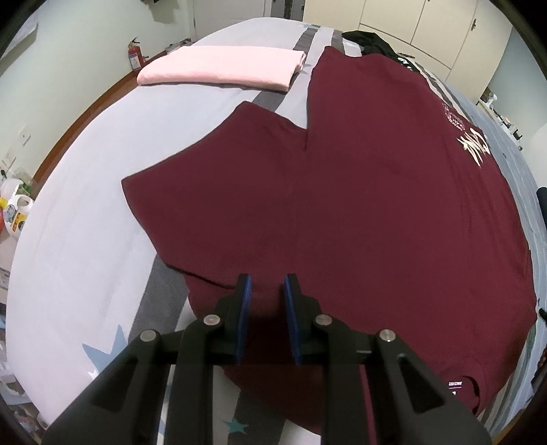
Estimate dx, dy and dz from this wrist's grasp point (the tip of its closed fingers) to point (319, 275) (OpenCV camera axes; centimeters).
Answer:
(4.0, 0.5, 2.7)

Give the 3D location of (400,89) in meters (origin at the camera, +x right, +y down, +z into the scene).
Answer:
(0.288, -0.290, 0.320)

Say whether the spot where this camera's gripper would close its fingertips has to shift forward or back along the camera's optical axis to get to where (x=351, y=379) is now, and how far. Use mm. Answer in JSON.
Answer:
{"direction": "back", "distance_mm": 87}

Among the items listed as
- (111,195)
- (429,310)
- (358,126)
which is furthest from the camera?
(358,126)

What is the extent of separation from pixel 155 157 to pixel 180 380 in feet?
0.775

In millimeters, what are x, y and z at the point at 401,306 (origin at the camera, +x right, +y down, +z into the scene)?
(118, 73, 148)

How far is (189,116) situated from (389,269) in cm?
30.1

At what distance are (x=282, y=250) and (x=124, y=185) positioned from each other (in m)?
0.179

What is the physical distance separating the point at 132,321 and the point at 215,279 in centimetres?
8.6

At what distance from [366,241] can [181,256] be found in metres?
0.159

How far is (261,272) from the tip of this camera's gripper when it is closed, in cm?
2.4

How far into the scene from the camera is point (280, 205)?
0.182 m

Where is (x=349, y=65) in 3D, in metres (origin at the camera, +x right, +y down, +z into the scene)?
(0.188, -0.362, 0.358)

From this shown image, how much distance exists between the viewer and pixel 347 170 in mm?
208

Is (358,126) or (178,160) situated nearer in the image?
(178,160)

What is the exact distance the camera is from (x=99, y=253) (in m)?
0.159

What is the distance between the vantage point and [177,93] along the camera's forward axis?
281mm

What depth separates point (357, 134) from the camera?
0.789ft

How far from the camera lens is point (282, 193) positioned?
0.187 m

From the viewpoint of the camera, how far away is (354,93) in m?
0.296

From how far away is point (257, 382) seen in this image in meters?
0.118

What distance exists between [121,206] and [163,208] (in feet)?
0.201

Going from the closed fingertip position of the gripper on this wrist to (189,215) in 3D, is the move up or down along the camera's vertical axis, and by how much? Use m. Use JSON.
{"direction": "up", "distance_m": 0.042}

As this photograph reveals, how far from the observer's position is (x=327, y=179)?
0.665 feet

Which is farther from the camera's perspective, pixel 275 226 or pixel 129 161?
pixel 129 161

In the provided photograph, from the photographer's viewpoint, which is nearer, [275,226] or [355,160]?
[275,226]

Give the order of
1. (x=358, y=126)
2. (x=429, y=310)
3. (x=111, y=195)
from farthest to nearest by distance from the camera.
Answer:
(x=358, y=126) → (x=111, y=195) → (x=429, y=310)
